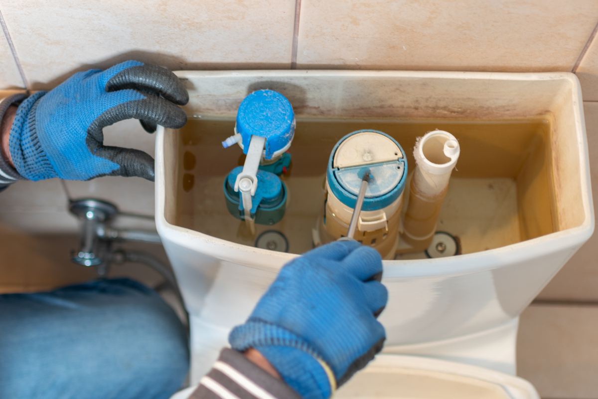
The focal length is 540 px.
[INFO] approx. length of the blue knit glove cuff at pixel (29, 143): 8 centimetres.
[INFO] estimated 3D distance, the blue knit glove cuff at pixel (29, 143) to the blue glove at pixel (84, 118): 7 centimetres.
[INFO] width of the blue glove at pixel (84, 118): 10 centimetres.
[INFO] the refill tube at pixel (428, 188) z distance from camera: 51 centimetres.
